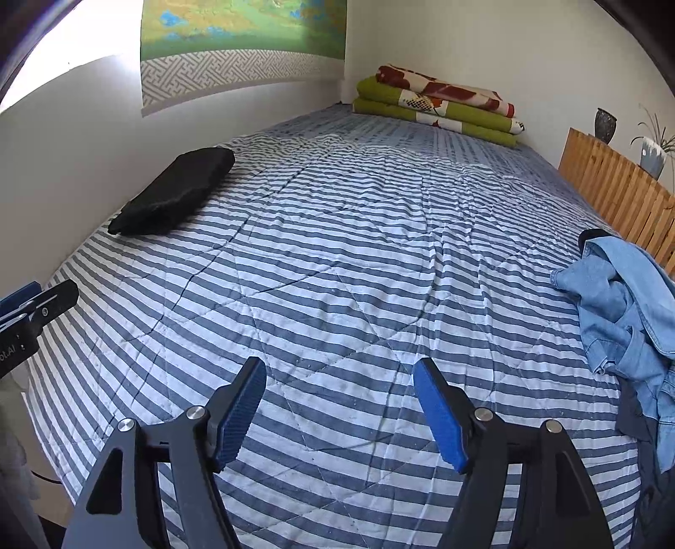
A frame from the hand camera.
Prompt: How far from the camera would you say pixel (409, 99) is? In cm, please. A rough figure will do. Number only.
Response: 102

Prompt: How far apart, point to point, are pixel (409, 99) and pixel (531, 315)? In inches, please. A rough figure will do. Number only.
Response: 49

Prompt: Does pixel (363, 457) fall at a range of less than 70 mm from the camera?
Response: no

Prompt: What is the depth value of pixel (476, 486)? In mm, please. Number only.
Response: 43

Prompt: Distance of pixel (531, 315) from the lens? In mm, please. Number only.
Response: 253

